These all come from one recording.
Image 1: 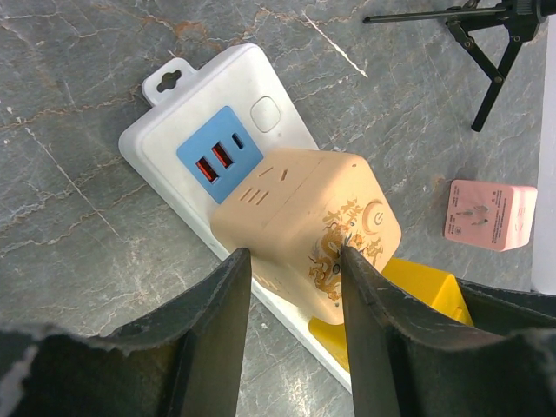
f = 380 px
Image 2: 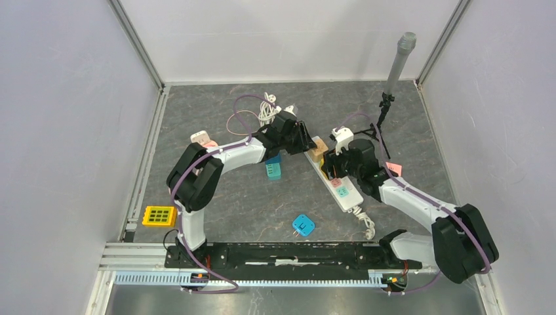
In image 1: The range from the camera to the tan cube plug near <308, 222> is 5.3 in.
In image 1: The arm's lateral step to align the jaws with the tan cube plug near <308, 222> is 0.2 in to the right.
